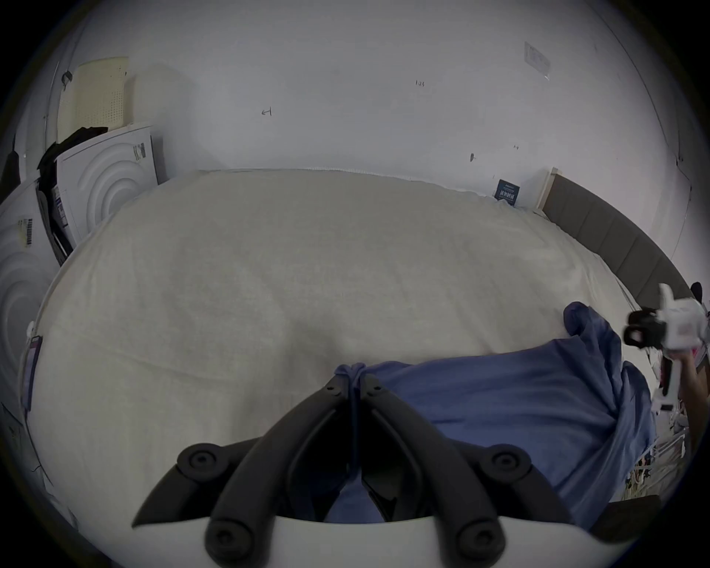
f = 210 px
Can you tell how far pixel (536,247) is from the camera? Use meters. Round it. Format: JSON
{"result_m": 0.45}
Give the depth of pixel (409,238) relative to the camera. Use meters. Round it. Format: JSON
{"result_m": 0.36}
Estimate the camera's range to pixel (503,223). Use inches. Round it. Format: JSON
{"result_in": 21}
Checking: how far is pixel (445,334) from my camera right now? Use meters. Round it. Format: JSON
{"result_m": 0.21}
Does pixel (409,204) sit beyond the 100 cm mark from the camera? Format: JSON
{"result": false}
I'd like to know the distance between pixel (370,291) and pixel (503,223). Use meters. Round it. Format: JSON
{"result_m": 0.58}
